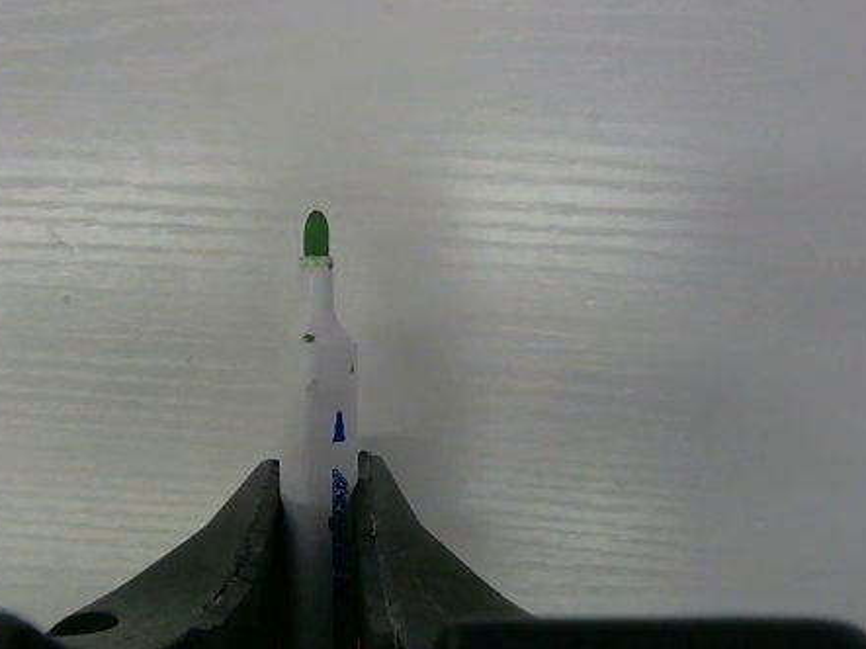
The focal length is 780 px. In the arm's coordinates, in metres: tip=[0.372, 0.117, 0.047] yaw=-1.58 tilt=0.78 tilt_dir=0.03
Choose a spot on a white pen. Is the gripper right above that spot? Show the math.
White pen: at (321, 464)
Where the gripper would land: (322, 477)
Offset right in the image ≈ 0.002 m
Offset up in the image ≈ 0.007 m
Image right, in the arm's axes = (cos(yaw), sin(yaw)) = (cos(-1.58), sin(-1.58)) = (-0.009, -1.000)
Image up, in the arm's axes = (-sin(yaw), cos(yaw)) = (1.000, -0.009)
Move = offset right · image right + offset up · image up = 0.002 · (-0.009, -1.000) + 0.007 · (1.000, -0.009) = (0.007, -0.002) m
Goal = tip + move = (0.372, 0.117) + (0.007, -0.002) = (0.379, 0.115) m
Length of the move = √(0.007² + (-0.002)²) = 0.007 m
Lined up (within 0.02 m)? 0.007 < 0.02, so yes
